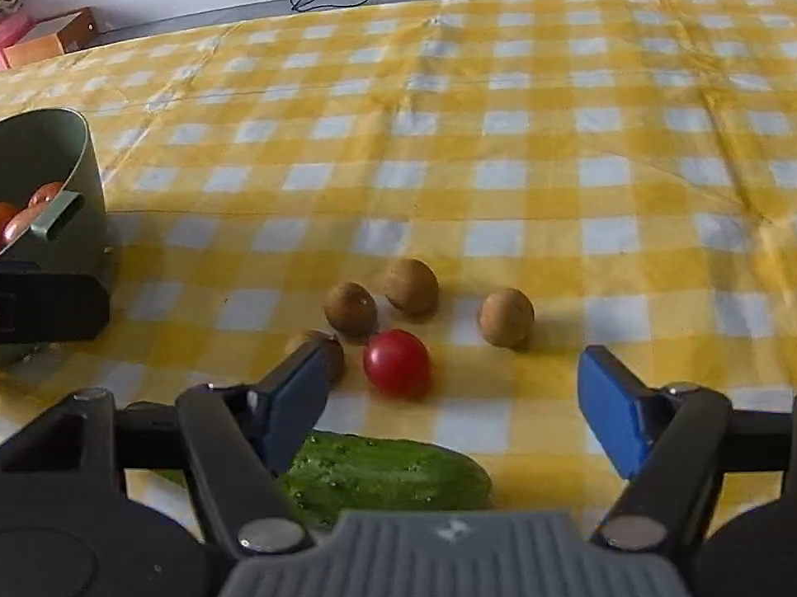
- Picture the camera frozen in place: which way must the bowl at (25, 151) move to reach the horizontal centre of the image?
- right
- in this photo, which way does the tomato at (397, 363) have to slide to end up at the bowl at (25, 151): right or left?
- left
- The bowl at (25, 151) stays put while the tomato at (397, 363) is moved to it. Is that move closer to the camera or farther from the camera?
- farther
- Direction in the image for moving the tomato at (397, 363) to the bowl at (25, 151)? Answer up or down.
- up
